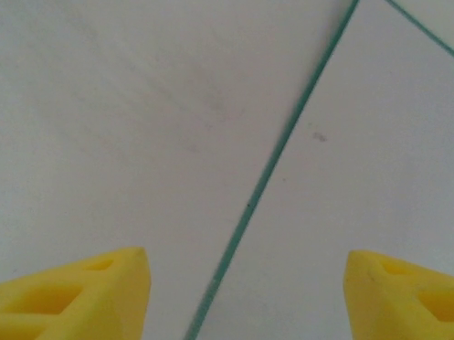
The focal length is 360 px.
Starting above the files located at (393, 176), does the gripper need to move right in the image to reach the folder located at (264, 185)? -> No.
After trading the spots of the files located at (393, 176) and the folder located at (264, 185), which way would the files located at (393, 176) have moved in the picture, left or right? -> Left.
